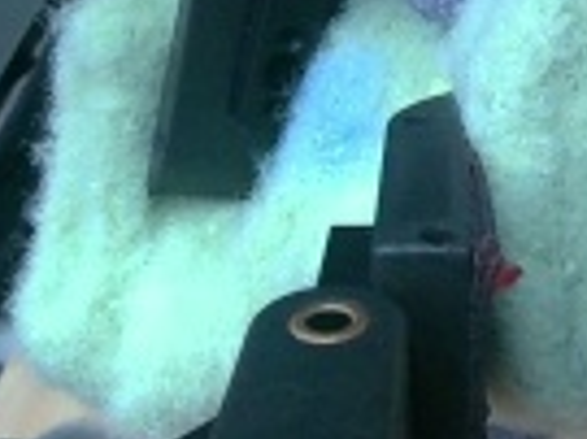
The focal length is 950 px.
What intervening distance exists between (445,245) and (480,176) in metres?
0.018

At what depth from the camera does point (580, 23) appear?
0.302 ft

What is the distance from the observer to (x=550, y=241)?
9.1 centimetres

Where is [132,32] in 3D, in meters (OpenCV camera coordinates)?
(-0.021, -0.026, 0.133)

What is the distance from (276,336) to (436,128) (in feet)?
0.108

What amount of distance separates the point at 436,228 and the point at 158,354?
0.067 m

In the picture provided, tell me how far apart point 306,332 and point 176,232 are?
0.069m

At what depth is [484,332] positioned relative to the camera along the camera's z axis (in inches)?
3.31

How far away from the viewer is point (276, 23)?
12.3 centimetres

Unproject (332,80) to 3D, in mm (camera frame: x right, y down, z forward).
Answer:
(5, -17, 116)

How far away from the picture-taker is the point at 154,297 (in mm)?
137

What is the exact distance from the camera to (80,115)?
0.447ft

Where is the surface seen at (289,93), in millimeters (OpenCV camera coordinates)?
(0, -17, 130)

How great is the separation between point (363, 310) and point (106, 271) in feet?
0.240

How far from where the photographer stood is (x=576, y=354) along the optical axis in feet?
0.296

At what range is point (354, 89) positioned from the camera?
0.358 ft

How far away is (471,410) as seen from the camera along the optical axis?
3.16 inches
